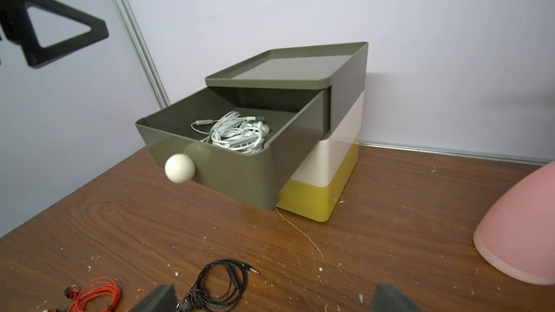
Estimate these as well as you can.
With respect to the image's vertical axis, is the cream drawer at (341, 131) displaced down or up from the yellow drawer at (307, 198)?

up

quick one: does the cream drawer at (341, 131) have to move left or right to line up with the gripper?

left

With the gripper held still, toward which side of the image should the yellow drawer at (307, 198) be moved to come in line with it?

left

